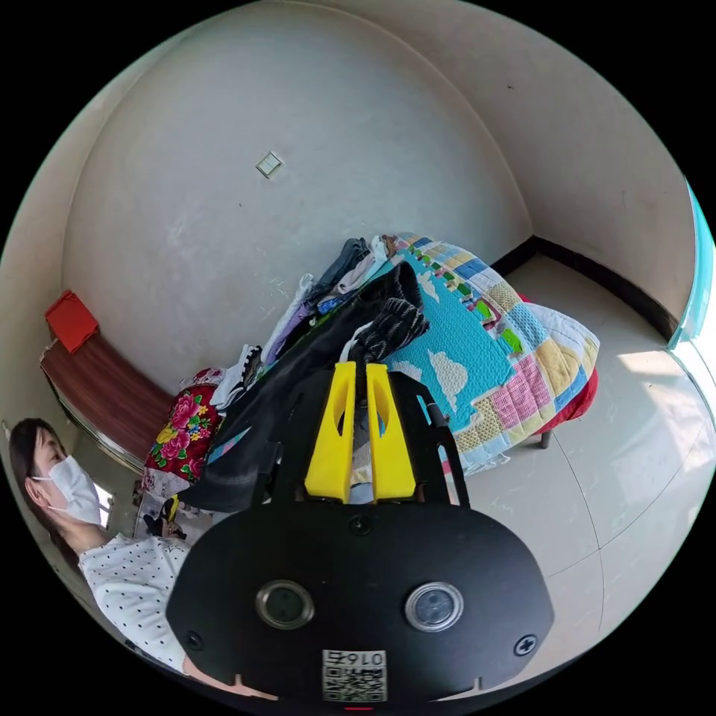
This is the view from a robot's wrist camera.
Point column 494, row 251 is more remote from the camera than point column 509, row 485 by 49 cm.
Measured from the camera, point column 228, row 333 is 120 cm away.
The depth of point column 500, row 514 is 50 cm.
